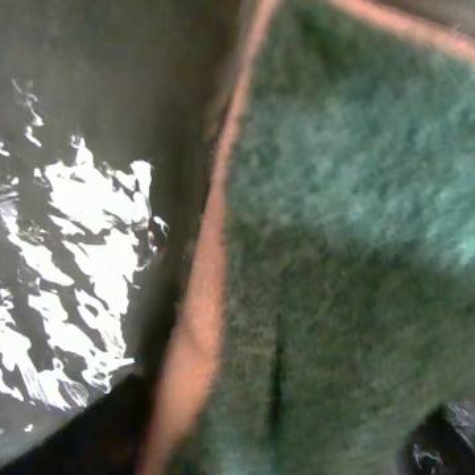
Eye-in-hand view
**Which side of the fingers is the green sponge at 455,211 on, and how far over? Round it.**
right: 3cm

